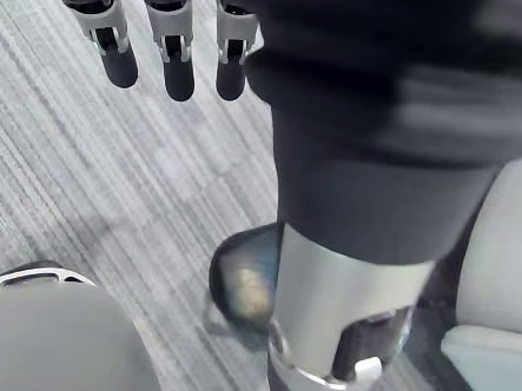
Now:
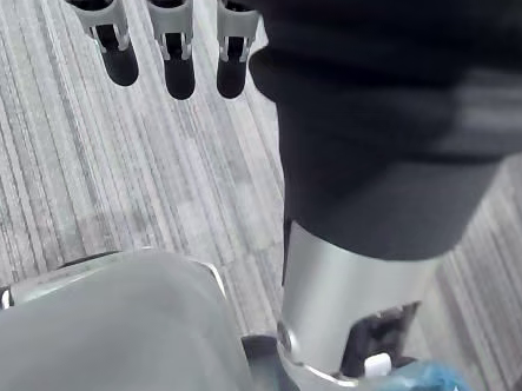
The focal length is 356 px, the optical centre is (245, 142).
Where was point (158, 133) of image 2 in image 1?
[122, 101]
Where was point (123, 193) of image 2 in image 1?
[108, 154]
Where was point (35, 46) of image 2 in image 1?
out of view
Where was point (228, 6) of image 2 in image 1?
on the gripper
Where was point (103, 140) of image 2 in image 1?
[79, 116]
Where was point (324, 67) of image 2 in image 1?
on the gripper
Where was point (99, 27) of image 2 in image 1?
on the gripper
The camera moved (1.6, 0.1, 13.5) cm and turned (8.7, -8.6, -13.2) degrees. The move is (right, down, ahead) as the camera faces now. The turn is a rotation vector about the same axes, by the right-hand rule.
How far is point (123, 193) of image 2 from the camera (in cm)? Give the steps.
Match in image 1: (108, 154)
Lens distortion: small
With the camera's turn undone = (108, 154) rotated by (-8.7, 8.6, 13.2) degrees = (160, 182)
Disparity in x = 160 - 123 = 37 px
Pixels from centre = 160 - 245 = -85 px
Depth = (focal length * move right - pixels from centre * move ahead) / disparity = (356 * 1.6 - (-85) * 13.5) / 37 = (569.6 - (-1147.5)) / 37 = 1717.1 / 37 = 46.4 cm
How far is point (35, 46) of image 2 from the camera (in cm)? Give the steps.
Match in image 1: out of view, so can't triangulate
Estimated depth ~ 46.5 cm
